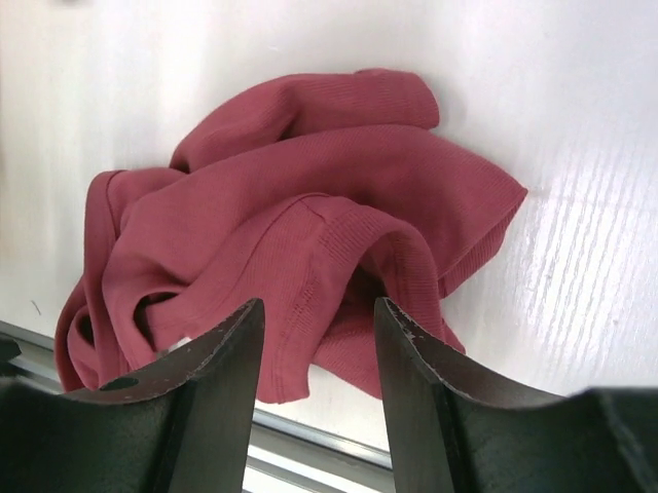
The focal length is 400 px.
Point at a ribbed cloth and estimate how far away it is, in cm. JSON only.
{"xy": [312, 199], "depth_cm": 18.8}
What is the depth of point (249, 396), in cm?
11.7
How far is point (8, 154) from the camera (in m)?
0.32
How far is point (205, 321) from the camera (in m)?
0.23
